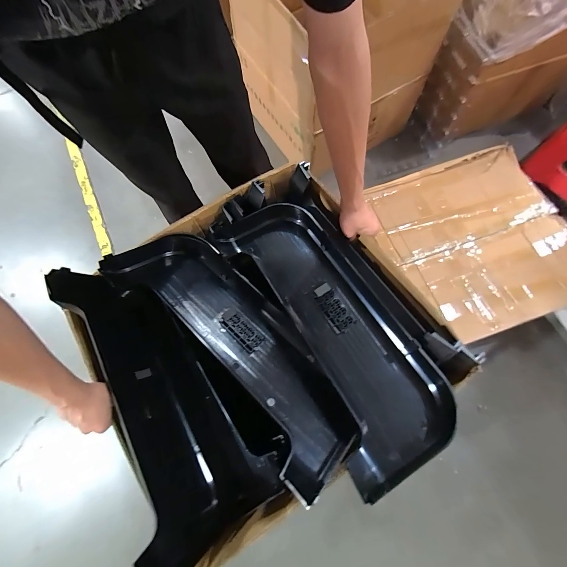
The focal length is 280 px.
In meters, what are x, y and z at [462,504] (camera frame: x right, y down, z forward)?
(0.519, 0.639, 0.821)

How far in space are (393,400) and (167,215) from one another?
70.5 centimetres

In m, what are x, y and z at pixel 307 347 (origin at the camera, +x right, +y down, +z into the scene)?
(0.043, 0.116, 0.517)

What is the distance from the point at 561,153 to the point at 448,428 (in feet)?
4.165

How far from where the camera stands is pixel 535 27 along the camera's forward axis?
0.897 meters

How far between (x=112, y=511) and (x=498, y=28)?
2.091 metres

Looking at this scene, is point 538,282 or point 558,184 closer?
point 538,282

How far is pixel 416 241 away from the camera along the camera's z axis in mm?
898

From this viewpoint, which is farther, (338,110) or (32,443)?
(32,443)

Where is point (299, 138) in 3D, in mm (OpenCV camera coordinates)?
(61, -546, 1066)

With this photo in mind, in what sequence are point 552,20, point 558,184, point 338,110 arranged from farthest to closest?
point 558,184
point 552,20
point 338,110

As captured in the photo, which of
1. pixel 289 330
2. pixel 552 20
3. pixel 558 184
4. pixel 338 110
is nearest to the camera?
pixel 338 110

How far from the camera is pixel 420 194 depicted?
36.53 inches

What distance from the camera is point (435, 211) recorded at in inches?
36.41

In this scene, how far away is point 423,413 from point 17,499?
1250 millimetres

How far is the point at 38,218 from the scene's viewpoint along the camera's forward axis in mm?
1211

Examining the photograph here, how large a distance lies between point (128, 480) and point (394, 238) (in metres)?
1.347

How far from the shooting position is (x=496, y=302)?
779 mm

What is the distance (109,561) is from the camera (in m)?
0.972

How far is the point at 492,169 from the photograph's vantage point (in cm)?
94.0

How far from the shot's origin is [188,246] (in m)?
0.589

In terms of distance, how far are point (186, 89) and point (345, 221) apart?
1.286 feet

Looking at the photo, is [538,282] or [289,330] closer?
[289,330]
